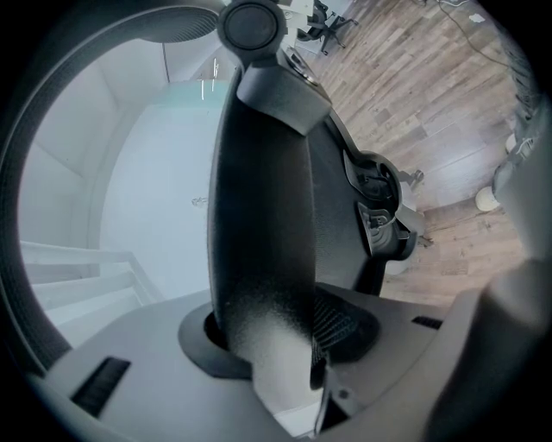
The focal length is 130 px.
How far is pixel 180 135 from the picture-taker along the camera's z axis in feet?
3.710

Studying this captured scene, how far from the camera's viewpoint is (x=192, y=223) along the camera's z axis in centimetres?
101.7

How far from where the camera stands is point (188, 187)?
106.0 centimetres

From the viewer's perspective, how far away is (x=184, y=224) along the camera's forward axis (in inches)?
38.98

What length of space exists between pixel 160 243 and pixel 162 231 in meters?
0.106

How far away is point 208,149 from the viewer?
120.2 centimetres

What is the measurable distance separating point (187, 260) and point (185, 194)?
58.7 centimetres

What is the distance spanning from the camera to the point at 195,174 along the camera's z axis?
110.4 cm

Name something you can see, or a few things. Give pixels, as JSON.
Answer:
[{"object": "black backrest", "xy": [259, 199]}]

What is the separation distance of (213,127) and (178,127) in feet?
1.418

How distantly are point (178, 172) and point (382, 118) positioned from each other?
1.797 metres

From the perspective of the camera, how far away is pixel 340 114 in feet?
3.429

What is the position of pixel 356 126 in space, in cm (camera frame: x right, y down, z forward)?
(69.6, -82.4, 89.3)

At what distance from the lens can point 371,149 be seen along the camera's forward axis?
82.2cm

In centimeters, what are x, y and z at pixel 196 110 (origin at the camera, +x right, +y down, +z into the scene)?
(-108.5, -146.4, 126.8)
